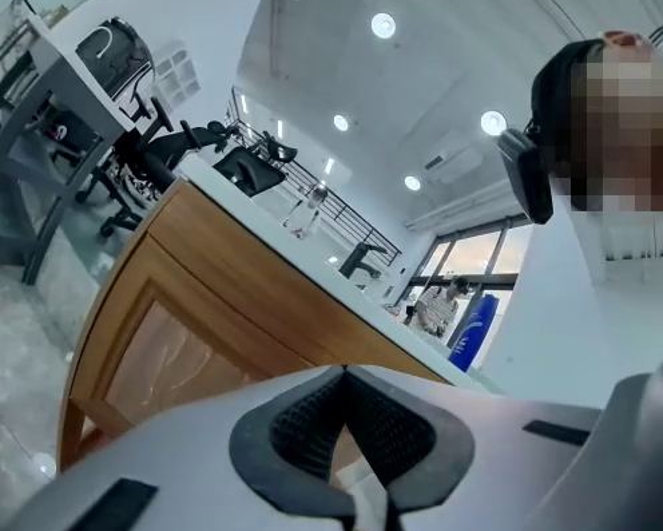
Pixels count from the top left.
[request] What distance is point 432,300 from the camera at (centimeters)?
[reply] 236.6
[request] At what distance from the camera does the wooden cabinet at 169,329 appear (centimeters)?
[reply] 18.7
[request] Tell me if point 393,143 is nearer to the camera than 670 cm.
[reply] Yes.
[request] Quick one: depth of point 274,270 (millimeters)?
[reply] 214
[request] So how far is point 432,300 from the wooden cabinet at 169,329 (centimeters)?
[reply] 264.7
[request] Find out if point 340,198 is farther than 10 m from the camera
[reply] No.
